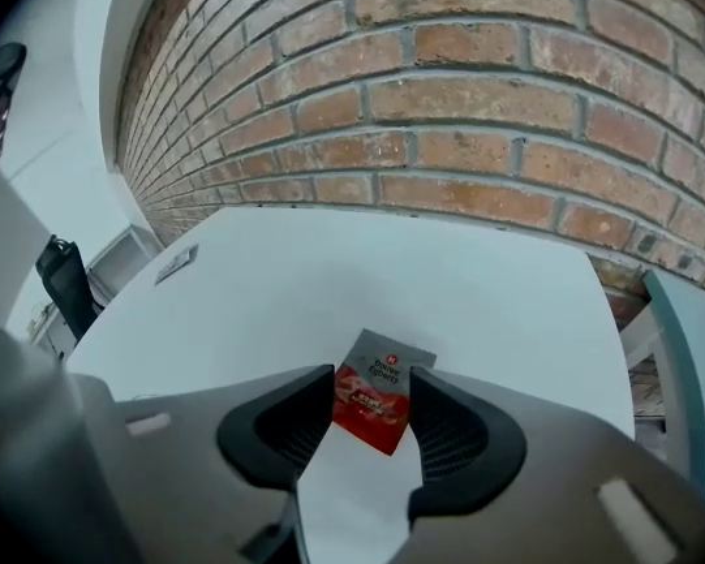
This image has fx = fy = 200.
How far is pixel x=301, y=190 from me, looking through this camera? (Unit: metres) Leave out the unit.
0.337
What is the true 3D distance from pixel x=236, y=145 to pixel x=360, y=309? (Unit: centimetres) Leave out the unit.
42.6
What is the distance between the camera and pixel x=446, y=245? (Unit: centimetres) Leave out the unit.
20.5
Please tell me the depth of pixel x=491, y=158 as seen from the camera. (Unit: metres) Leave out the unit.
0.159
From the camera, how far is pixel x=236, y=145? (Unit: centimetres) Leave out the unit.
33.0
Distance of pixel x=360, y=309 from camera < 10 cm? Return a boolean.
false
